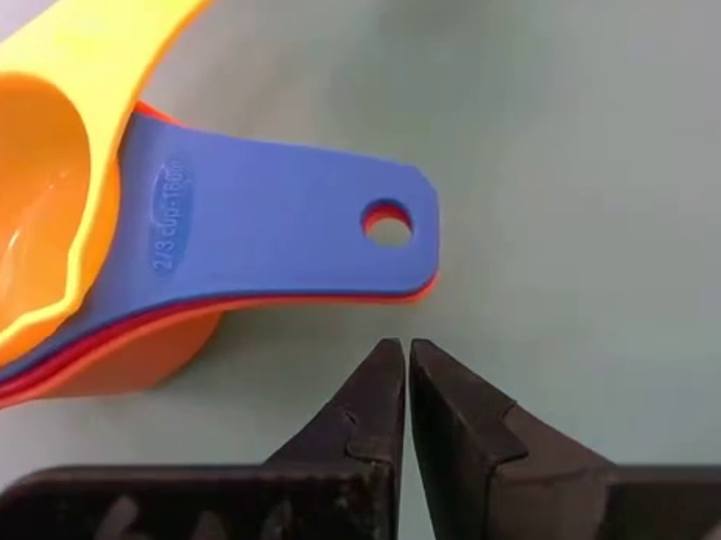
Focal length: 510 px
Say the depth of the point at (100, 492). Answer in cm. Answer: 3.5 centimetres.
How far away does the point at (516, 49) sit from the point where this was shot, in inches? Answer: 6.3 inches.
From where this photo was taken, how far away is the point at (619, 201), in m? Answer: 0.144 metres.
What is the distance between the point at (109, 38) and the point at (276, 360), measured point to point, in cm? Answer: 9.3 centimetres.
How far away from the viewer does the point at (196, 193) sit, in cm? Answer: 10.4 centimetres.
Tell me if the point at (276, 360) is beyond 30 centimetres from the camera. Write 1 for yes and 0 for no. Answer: 0
